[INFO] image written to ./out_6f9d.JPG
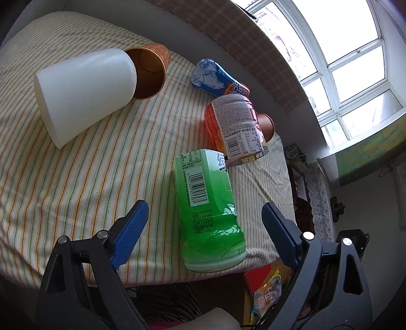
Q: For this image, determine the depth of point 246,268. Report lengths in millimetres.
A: 206 mm
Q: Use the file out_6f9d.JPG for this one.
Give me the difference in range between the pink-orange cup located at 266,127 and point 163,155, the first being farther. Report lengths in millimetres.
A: 116 mm
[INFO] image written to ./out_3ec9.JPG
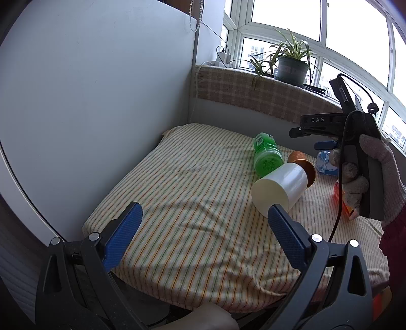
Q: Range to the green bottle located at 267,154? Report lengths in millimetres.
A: 287 mm
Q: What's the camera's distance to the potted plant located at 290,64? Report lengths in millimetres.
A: 455 mm
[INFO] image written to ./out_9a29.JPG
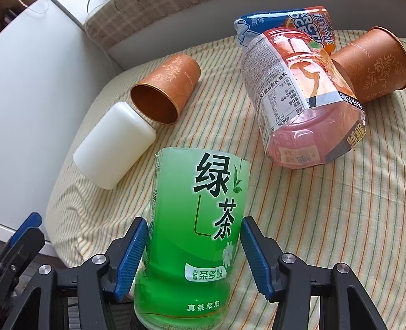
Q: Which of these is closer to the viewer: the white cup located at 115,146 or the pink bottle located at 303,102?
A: the pink bottle
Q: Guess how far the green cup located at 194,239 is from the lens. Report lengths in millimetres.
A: 91 mm
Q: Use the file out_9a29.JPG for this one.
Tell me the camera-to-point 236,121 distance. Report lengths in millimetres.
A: 203 mm
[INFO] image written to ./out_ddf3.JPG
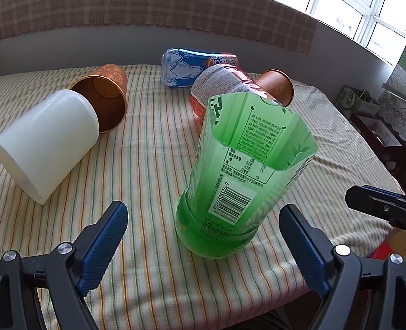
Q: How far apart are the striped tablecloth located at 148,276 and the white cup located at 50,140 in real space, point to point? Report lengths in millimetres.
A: 128 mm
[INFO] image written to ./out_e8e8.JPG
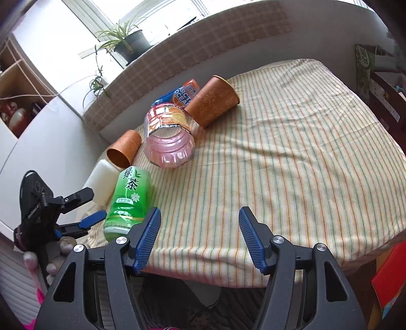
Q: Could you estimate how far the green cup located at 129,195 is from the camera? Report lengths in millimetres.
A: 195 mm
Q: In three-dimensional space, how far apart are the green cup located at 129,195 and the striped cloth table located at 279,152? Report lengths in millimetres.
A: 200 mm
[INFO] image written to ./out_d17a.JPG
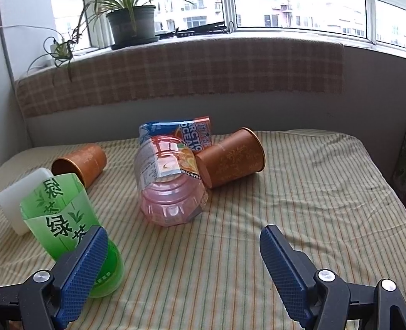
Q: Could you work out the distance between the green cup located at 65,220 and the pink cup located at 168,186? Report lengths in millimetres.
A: 131 mm
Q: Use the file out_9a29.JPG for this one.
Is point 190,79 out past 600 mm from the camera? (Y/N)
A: N
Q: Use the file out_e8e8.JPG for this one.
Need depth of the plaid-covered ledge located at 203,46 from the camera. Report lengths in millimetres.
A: 358 mm
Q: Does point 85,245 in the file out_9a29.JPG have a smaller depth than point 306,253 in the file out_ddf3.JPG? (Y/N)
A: N
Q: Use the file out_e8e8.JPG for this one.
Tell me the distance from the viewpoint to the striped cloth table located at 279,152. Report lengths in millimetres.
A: 170 mm
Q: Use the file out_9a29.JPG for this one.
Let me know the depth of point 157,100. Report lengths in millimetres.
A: 247 mm
